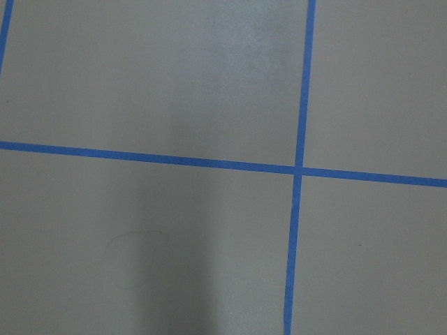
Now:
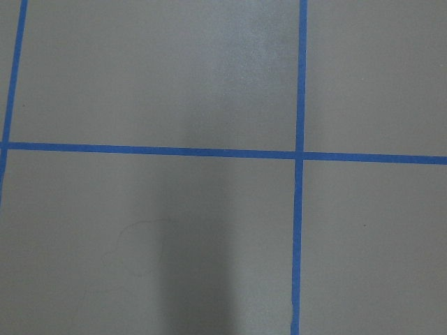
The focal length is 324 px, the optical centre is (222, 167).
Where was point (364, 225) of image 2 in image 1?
[360, 246]
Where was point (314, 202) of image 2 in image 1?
[311, 220]
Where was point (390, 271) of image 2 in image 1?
[383, 293]
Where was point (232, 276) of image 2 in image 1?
[223, 292]
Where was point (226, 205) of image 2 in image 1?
[221, 218]
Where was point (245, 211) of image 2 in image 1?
[240, 226]
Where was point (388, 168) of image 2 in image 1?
[387, 188]
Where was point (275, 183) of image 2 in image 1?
[272, 198]
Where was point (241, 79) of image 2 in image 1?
[242, 87]
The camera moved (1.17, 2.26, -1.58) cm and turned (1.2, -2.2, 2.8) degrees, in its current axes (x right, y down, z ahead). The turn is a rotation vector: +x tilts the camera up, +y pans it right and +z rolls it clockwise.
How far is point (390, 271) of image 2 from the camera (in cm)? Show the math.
Same point in image 1: (383, 293)
Lens distortion: small
Without the rotation = (383, 293) rotated by (-1.2, 2.2, -2.8) degrees = (407, 295)
Parallax in y = 295 - 271 = 24 px
Pixels from centre = 295 - 167 = 128 px
Depth = (focal length * move down - pixels from centre * move ahead) / parallax = (324 * 2.26 - 128 * (-1.58)) / 24 = (732.24 - (-202.24)) / 24 = 934.48 / 24 = 38.9 cm
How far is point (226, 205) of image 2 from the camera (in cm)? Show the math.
Same point in image 1: (221, 218)
Lens distortion: small
Without the rotation = (221, 218) rotated by (-1.2, 2.2, -2.8) degrees = (236, 225)
Parallax in y = 225 - 205 = 20 px
Pixels from centre = 225 - 167 = 58 px
Depth = (focal length * move down - pixels from centre * move ahead) / parallax = (324 * 2.26 - 58 * (-1.58)) / 20 = (732.24 - (-91.64)) / 20 = 823.88 / 20 = 41.2 cm
